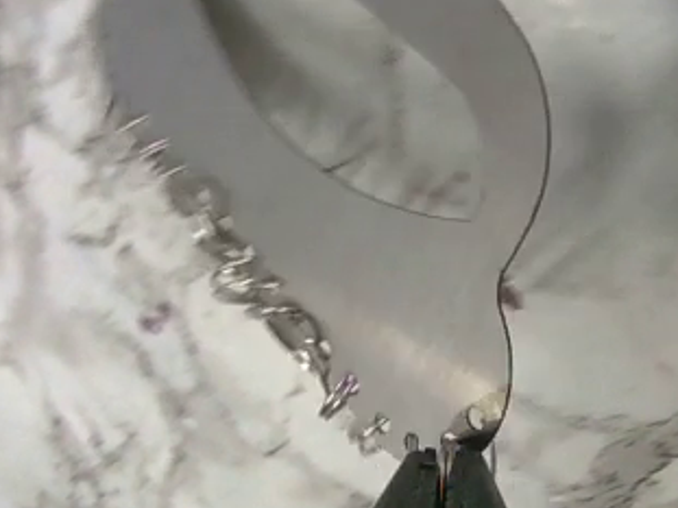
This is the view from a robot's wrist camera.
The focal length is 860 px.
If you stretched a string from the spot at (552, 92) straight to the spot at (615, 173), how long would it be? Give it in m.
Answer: 0.020 metres
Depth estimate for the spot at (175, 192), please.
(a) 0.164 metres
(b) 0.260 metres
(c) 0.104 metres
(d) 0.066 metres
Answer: (b) 0.260 metres
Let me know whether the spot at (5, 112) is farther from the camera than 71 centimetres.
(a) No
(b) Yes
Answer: (a) No
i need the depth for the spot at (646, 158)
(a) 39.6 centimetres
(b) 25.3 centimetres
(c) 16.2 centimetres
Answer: (c) 16.2 centimetres
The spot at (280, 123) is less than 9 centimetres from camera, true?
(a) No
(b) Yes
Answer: (a) No
